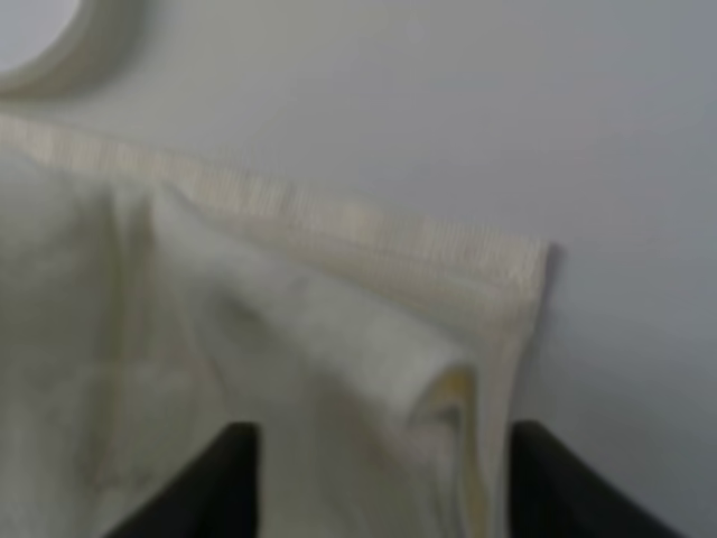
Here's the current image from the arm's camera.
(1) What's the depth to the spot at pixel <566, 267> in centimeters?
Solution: Approx. 19.9 cm.
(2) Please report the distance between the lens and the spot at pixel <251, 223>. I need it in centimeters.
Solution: Approx. 20.4 cm.
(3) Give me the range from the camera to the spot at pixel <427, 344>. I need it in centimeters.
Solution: Approx. 19.2 cm.
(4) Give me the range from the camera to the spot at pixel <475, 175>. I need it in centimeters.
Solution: Approx. 20.7 cm.
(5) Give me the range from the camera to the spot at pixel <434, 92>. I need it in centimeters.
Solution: Approx. 21.4 cm.
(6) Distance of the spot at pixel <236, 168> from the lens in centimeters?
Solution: Approx. 20.9 cm.
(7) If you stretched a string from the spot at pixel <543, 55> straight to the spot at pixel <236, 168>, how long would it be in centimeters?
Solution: Approx. 10.3 cm.
